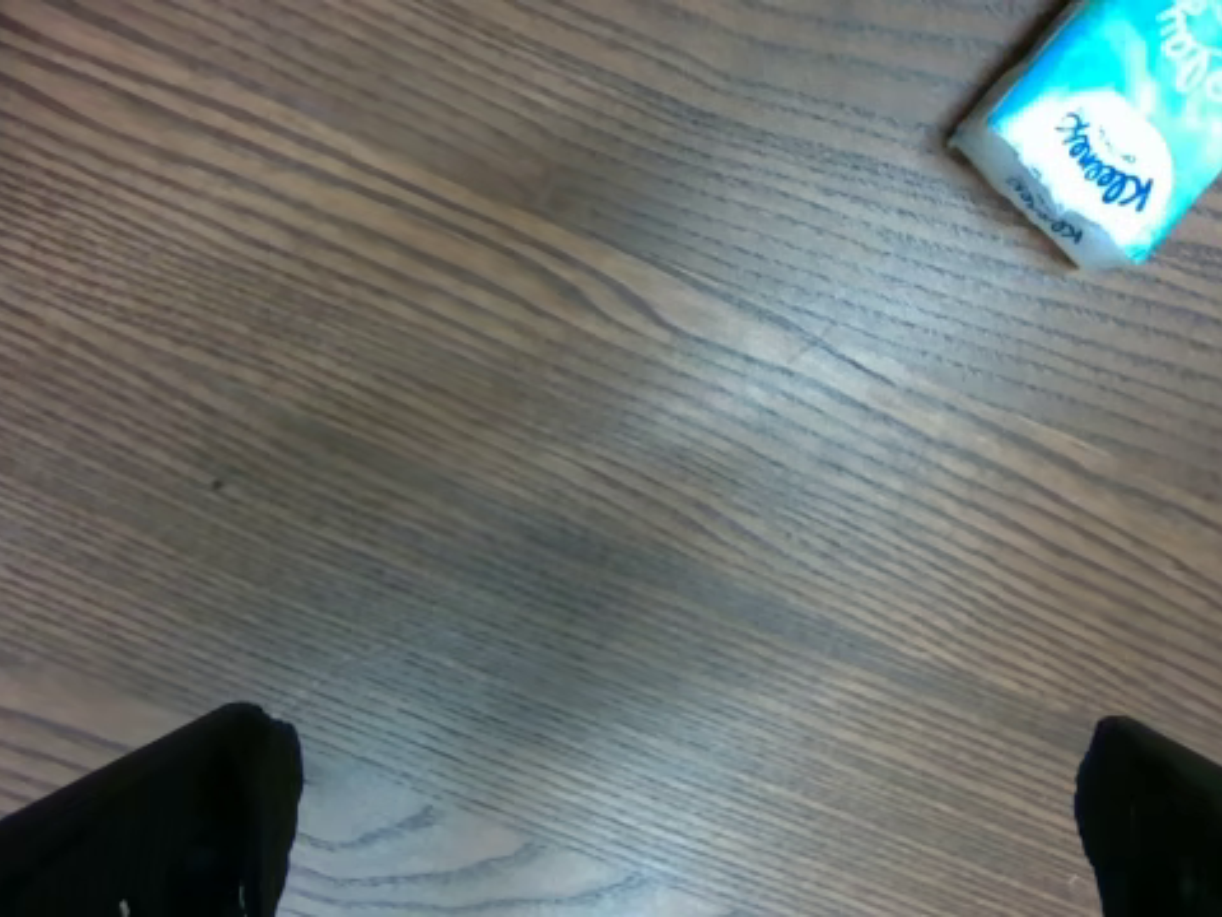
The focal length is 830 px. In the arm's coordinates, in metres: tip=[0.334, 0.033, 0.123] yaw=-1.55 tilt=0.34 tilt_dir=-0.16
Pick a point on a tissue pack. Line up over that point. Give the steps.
Tissue pack: at (1131, 105)
Where the gripper would land: (646, 528)
Gap right in the image: about 0.109 m
Gap up in the image: about 0.104 m
Image right, in the arm's axes = (cos(yaw), sin(yaw)) = (cos(-1.55), sin(-1.55)) = (0.021, -1.000)
Image up, in the arm's axes = (-sin(yaw), cos(yaw)) = (1.000, 0.021)
Move = gap right * image right + gap up * image up = 0.109 * (0.021, -1.000) + 0.104 * (1.000, 0.021) = (0.106, -0.107) m
Target = tip + move = (0.334, 0.033) + (0.106, -0.107) = (0.440, -0.074) m
Length of the move = sqrt(0.106^2 + (-0.107)^2) = 0.151 m
Lined up to begin with (within 0.02 m)? 0.151 >= 0.02, so no
